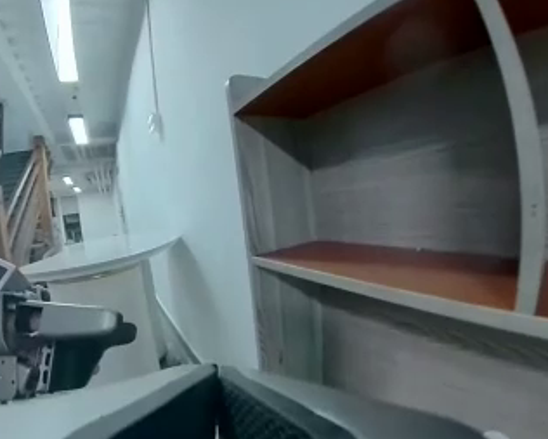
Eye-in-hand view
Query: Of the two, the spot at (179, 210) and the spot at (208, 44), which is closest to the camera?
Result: spot at (208, 44)
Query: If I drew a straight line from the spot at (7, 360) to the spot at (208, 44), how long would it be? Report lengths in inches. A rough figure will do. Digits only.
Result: 33
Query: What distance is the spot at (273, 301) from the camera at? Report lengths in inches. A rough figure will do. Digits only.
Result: 15
